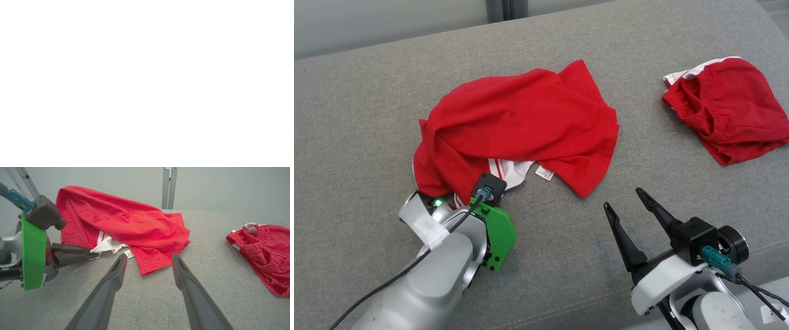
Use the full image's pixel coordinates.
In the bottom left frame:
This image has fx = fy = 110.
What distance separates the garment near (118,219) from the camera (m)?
0.268 metres

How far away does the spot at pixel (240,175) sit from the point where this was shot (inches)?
21.9 inches

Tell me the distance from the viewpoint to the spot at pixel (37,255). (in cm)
13.0 centimetres

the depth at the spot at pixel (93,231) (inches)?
10.3 inches

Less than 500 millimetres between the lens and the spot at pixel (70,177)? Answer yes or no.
no

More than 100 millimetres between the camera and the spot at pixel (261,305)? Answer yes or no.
yes

